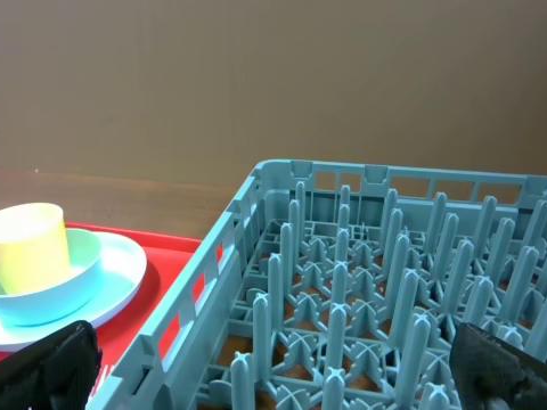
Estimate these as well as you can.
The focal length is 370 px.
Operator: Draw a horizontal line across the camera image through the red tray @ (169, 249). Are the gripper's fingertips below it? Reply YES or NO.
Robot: YES.
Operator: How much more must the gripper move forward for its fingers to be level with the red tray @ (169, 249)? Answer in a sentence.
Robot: Projected onto the approach axis, the distance from the fingertips to the red tray @ (169, 249) comes to 33.0 cm.
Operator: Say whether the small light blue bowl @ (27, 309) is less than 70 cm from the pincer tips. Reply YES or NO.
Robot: YES.
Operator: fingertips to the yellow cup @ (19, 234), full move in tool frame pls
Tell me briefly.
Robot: Shift 22.8 cm left, 9.0 cm down and 21.3 cm forward.
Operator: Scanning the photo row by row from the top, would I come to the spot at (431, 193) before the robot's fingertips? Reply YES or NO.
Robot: YES.
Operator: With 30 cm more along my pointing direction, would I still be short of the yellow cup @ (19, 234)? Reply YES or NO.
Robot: NO.
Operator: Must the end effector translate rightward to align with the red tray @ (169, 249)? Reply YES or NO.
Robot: NO.
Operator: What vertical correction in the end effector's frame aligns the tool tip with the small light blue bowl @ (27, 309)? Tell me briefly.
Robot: Go 14.4 cm down.
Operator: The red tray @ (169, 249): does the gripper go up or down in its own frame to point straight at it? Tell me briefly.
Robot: Shift down.
